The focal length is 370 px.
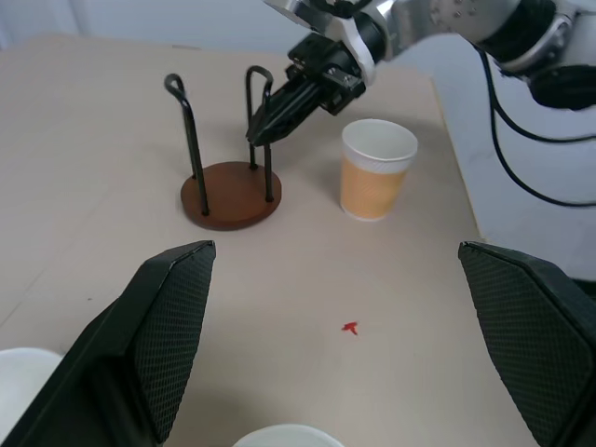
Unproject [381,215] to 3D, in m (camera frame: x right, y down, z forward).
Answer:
(0.084, -0.012, 0.382)

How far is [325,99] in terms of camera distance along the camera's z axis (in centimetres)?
31.2

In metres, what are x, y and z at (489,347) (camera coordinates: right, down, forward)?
(0.047, 0.030, 0.090)

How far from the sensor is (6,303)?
299mm

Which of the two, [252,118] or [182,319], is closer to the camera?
[182,319]

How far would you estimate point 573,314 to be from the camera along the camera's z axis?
62 millimetres

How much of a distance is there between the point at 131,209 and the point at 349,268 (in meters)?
0.23

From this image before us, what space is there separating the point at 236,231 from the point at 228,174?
0.08 metres

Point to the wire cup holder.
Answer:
(229, 192)

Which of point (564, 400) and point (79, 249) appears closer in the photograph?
point (564, 400)

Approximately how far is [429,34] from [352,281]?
226 mm

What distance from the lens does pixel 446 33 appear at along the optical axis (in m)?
0.32

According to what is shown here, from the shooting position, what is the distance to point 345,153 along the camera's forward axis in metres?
0.34

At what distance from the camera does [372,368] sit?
10.71 inches

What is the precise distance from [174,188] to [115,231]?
0.08 metres

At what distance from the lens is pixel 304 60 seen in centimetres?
29.7

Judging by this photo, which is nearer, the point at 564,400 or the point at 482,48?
the point at 564,400

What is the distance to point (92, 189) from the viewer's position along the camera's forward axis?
0.40m
